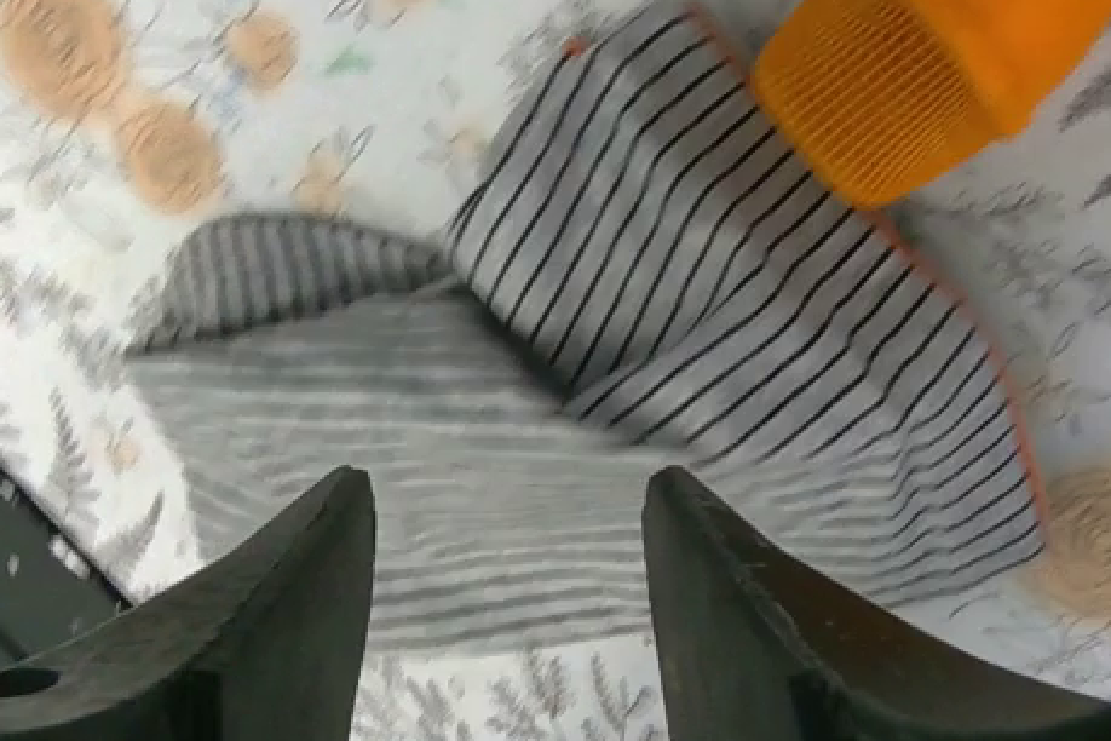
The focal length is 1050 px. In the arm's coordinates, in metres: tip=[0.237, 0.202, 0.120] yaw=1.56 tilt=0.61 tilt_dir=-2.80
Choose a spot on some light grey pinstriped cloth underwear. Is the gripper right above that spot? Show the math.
Light grey pinstriped cloth underwear: pixel (657, 311)
Spot straight below the gripper: (599, 333)
Offset right in the picture ≈ 0.013 m
Offset up in the picture ≈ 0.005 m
Picture right, in the arm's axes = (cos(yaw), sin(yaw)) = (cos(1.56), sin(1.56)) = (0.011, 1.000)
Picture up, in the arm's axes = (-sin(yaw), cos(yaw)) = (-1.000, 0.011)
Move = offset right × picture right + offset up × picture up = 0.013 × (0.011, 1.000) + 0.005 × (-1.000, 0.011) = (-0.005, 0.013) m
New position = tip + move = (0.237, 0.202) + (-0.005, 0.013) = (0.232, 0.215) m
Distance to move = √((-0.005)² + 0.013²) = 0.014 m
Lined up (within 0.02 m)? 0.014 < 0.02, so yes
